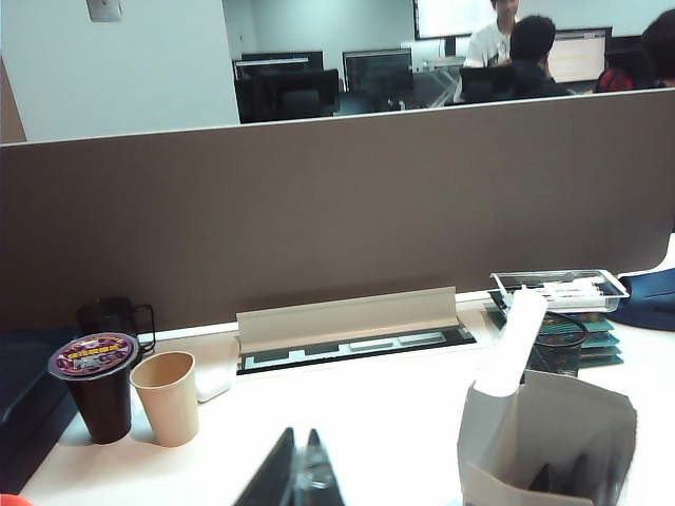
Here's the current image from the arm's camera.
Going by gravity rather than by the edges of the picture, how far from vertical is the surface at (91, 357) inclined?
Around 81°.
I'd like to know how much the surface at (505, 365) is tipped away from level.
Around 3°.
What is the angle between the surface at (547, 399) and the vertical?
Around 10°.
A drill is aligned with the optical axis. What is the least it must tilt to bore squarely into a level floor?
Around 68°.
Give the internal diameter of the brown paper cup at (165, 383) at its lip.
Around 2.5 in.
